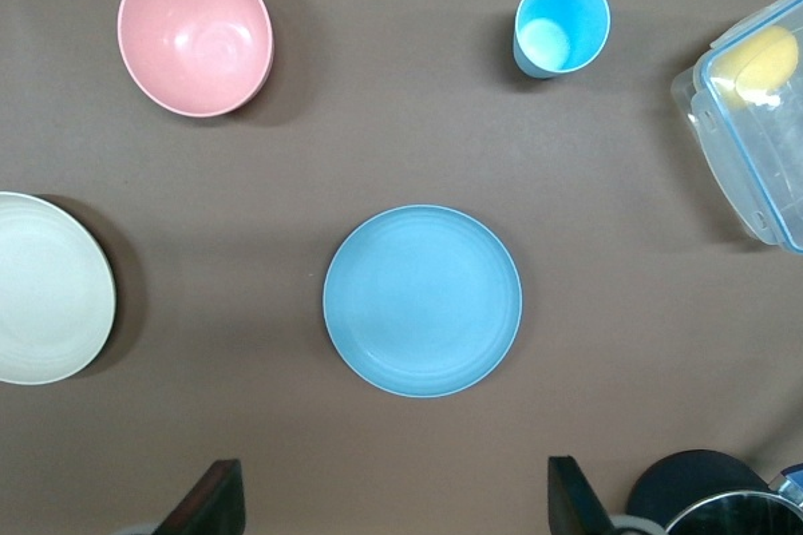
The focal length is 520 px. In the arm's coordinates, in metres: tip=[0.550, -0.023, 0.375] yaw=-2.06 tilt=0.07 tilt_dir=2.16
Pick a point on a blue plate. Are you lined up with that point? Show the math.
Blue plate: pixel (423, 304)
Spot straight below the gripper: (428, 271)
Error right in the image ≈ -0.007 m
Error up in the image ≈ -0.034 m
Image right, in the arm's axes = (cos(yaw), sin(yaw)) = (cos(-2.06), sin(-2.06)) = (-0.470, -0.883)
Image up, in the arm's axes = (-sin(yaw), cos(yaw)) = (0.883, -0.470)
Move = error right × image right + error up × image up = -0.007 × (-0.470, -0.883) + (-0.034) × (0.883, -0.470) = (-0.027, 0.022) m
Goal = tip + move = (0.550, -0.023) + (-0.027, 0.022) = (0.523, -0.001) m
Length of the move = √((-0.027)² + 0.022²) = 0.035 m
Lined up (within 0.02 m)? 0.035 ≥ 0.02, so no
